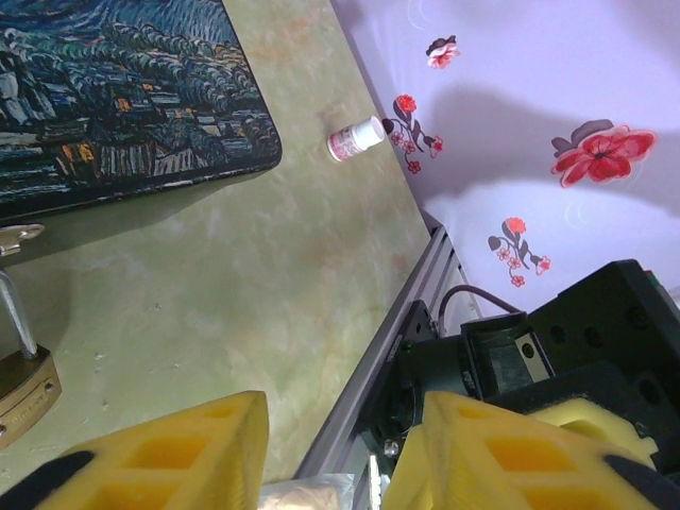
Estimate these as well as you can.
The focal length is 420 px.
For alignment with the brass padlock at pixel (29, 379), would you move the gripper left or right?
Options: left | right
left
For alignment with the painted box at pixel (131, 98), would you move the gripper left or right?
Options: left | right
left
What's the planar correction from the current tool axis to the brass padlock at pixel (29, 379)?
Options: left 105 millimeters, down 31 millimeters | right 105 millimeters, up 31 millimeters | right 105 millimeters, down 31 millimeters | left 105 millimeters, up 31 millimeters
left 105 millimeters, down 31 millimeters
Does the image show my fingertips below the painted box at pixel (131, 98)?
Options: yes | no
yes
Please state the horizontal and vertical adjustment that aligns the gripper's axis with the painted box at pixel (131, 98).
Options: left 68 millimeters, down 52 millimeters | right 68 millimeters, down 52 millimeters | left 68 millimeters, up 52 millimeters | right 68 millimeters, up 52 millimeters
left 68 millimeters, up 52 millimeters
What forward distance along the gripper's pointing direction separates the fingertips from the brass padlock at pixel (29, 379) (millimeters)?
29 millimeters
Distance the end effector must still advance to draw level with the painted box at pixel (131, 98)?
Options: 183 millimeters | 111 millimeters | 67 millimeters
67 millimeters
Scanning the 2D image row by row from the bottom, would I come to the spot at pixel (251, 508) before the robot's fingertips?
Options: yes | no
yes
